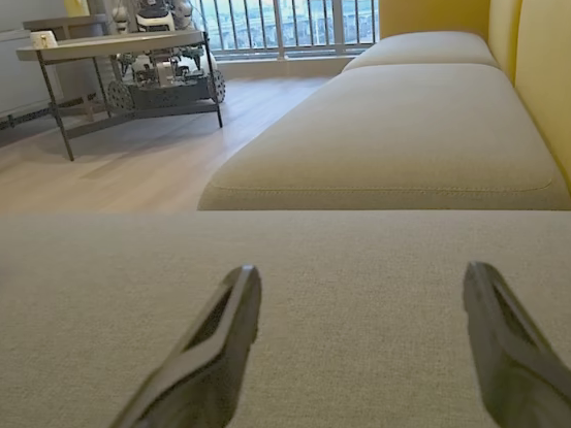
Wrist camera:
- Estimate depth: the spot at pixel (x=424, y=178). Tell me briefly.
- 70.8 cm or so.
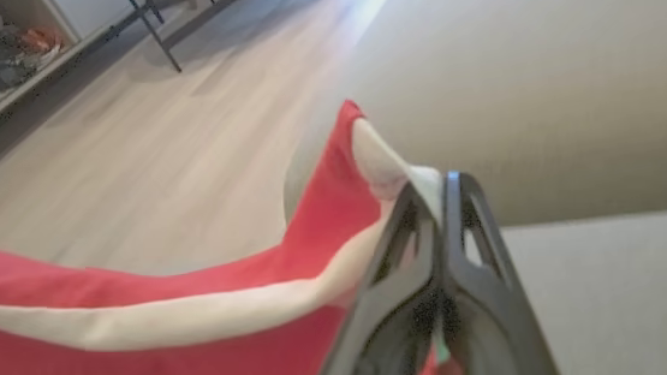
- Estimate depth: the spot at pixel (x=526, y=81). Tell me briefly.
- 57.8 cm or so.
